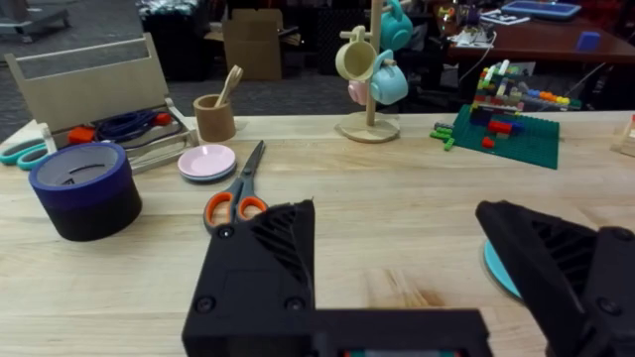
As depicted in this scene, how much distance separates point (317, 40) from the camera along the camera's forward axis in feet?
10.29

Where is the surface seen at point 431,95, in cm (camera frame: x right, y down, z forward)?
(89.3, -66.4, 277.2)

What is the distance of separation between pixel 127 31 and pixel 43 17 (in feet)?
2.78

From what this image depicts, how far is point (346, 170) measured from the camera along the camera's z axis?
1.703 ft

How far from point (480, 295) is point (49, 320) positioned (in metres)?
0.40

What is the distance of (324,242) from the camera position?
15.94 inches

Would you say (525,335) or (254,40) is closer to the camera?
(525,335)

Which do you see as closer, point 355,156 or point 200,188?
point 200,188

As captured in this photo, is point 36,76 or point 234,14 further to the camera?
point 234,14

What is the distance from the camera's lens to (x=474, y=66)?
4.703ft

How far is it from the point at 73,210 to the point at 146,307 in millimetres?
137

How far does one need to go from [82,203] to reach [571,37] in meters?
1.75

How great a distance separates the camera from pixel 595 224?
0.43m

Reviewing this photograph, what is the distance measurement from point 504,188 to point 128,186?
0.47m

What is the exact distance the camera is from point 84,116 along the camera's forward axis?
1.779 feet

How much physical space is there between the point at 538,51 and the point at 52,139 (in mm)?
1487

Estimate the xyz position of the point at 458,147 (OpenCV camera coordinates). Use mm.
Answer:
(227, -55, 568)

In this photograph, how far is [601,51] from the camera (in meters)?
1.32

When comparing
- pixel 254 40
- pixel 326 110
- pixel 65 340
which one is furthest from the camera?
pixel 254 40

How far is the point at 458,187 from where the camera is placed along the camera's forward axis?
1.584ft

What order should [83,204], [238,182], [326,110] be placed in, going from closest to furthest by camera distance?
1. [83,204]
2. [238,182]
3. [326,110]

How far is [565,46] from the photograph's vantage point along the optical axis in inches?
53.44

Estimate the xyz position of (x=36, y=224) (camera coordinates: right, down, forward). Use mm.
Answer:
(-331, 51, 430)
